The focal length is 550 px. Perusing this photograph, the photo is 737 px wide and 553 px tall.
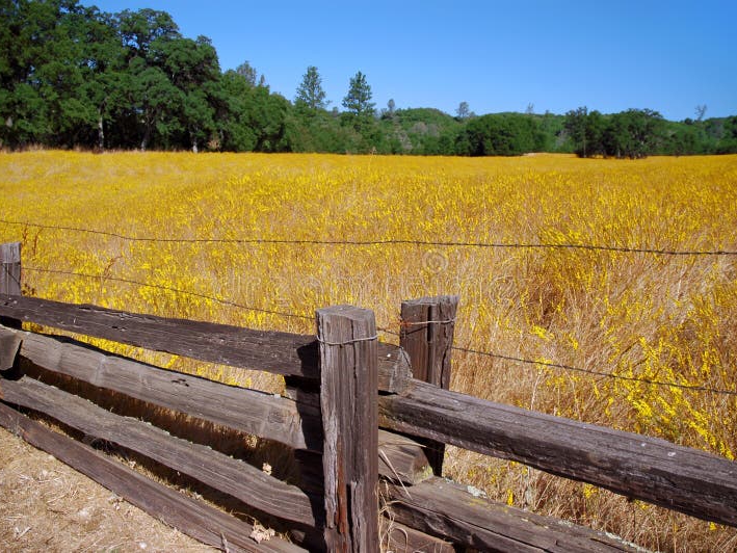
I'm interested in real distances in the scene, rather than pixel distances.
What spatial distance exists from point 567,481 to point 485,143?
78143 millimetres

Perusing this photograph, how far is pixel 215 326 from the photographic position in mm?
2424

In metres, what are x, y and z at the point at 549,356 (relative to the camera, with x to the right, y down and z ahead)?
(1.16, 0.51, 3.50)

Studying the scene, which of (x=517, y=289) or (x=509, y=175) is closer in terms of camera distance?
(x=517, y=289)

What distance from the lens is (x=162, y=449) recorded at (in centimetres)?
278

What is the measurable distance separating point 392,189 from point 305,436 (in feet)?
29.1

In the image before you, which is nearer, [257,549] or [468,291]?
[257,549]

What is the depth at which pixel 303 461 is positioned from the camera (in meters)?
2.24

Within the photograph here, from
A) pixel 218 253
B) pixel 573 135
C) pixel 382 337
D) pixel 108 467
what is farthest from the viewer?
pixel 573 135

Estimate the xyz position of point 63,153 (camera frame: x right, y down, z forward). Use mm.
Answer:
(-16065, -6499, 28984)

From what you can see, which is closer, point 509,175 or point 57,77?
point 509,175

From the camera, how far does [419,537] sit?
6.69ft

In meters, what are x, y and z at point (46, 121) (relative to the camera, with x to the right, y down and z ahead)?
(-22.21, -10.71, 37.88)

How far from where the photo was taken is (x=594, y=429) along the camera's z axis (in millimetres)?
1497

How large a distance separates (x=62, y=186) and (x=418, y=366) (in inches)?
829

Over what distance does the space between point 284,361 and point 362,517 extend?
642mm

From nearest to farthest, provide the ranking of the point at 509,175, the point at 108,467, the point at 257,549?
the point at 257,549, the point at 108,467, the point at 509,175

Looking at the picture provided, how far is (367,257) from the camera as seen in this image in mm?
5563

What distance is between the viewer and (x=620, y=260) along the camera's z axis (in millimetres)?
4482

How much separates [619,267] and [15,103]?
42.9 meters

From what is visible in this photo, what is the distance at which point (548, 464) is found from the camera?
1.55m

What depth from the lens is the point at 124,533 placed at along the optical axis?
2.72m

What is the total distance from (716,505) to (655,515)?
4.03ft
